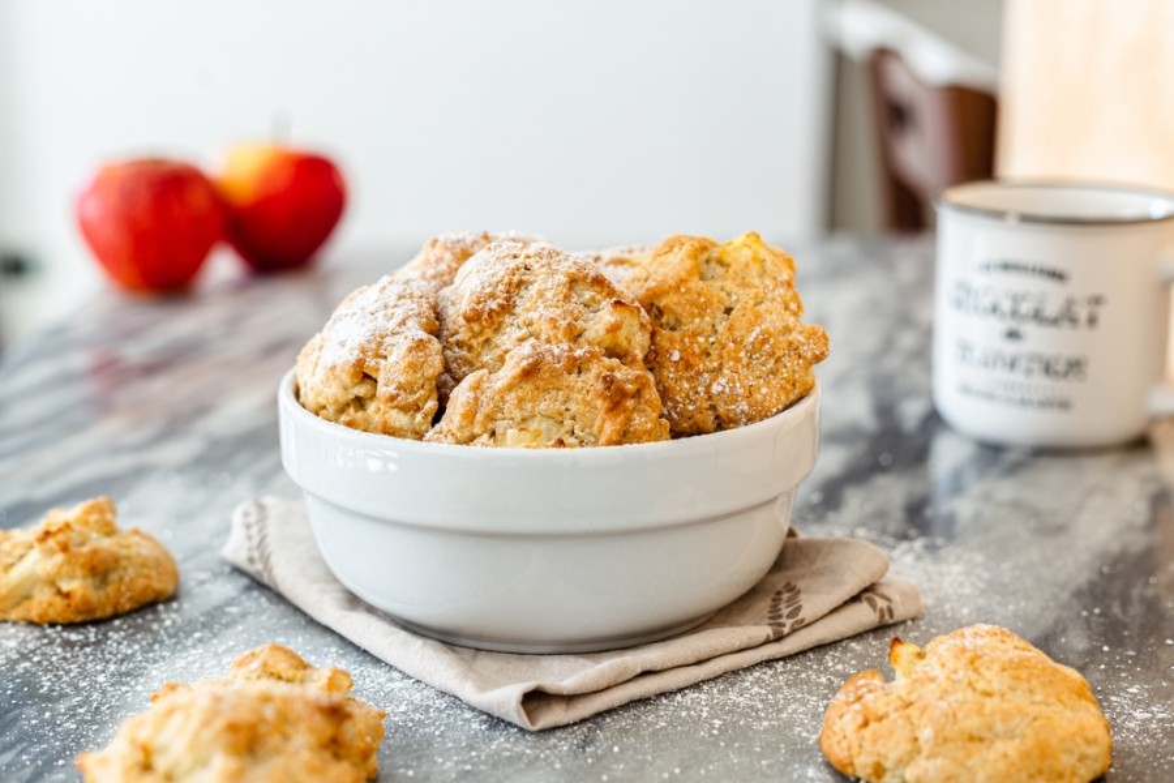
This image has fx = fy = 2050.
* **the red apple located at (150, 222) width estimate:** 77 mm
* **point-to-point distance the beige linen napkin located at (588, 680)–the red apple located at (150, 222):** 586 mm
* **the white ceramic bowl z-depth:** 552 mm
